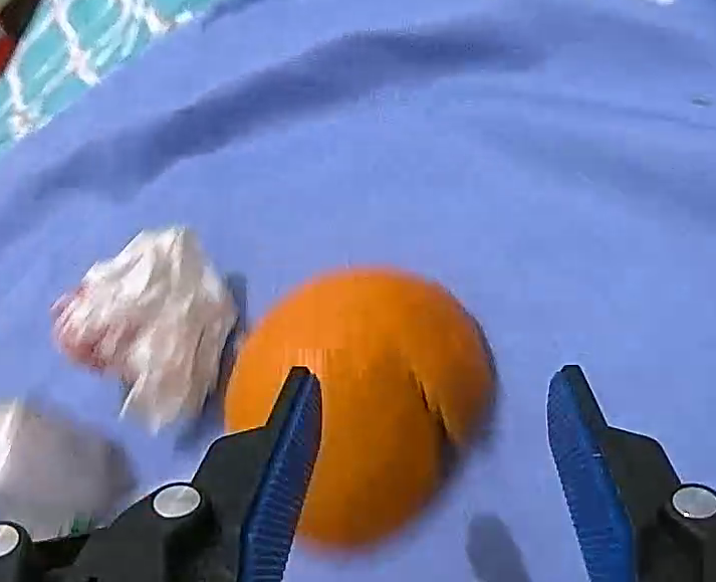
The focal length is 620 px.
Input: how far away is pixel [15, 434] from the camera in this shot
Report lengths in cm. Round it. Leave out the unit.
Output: 20
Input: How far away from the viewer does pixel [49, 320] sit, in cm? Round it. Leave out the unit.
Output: 33
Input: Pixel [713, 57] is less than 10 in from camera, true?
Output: yes
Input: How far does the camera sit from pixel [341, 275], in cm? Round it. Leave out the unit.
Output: 19
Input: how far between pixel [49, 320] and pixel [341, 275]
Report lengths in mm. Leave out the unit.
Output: 227
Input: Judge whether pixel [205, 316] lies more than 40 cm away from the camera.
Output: no
